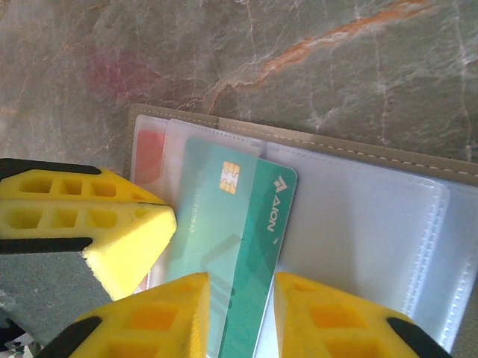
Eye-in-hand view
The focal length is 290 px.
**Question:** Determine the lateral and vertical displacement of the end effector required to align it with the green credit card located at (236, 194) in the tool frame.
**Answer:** left: 0.003 metres; up: 0.018 metres

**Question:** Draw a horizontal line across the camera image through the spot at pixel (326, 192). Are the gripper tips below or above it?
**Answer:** below

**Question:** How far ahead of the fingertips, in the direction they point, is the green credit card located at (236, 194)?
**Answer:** around 0.027 metres

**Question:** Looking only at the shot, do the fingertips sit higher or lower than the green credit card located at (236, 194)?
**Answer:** lower

